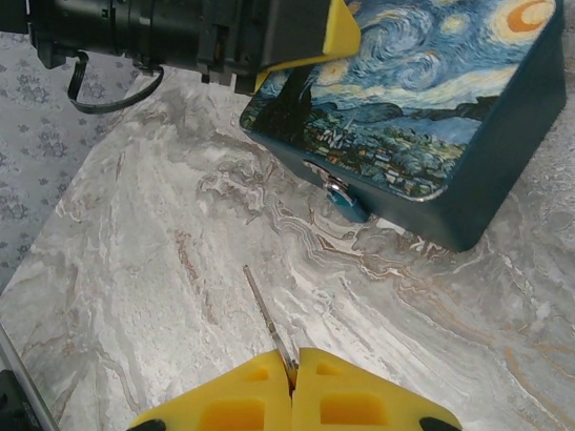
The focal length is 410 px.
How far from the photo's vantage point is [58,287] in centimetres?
50.8

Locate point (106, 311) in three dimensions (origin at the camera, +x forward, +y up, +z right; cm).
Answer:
(42.9, -10.1, -19.0)

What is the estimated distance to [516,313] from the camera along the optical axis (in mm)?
218

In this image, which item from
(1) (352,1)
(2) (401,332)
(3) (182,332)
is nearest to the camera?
(2) (401,332)

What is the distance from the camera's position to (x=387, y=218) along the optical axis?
273 mm

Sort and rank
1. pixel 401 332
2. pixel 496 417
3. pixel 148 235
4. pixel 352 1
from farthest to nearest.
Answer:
pixel 148 235, pixel 352 1, pixel 401 332, pixel 496 417

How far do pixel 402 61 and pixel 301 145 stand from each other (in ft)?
0.25

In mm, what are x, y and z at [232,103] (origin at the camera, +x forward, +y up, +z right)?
(464, 126, -62)

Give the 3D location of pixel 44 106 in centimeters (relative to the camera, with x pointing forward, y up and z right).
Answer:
(60.4, 16.1, -36.0)

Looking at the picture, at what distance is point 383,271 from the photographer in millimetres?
272

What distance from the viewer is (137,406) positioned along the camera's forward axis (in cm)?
34.4

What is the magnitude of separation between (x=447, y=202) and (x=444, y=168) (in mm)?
17

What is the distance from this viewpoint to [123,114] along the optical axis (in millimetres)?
622

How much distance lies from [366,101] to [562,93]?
4.61 inches

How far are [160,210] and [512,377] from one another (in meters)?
0.36

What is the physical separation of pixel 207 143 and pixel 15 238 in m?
0.38

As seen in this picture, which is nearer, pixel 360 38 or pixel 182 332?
pixel 360 38

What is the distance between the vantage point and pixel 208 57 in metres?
0.22

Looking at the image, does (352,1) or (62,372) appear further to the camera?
(62,372)

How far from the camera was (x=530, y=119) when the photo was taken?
0.22 metres

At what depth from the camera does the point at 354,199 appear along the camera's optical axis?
27.4cm

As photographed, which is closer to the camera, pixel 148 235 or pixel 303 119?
pixel 303 119

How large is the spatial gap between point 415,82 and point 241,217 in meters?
0.20
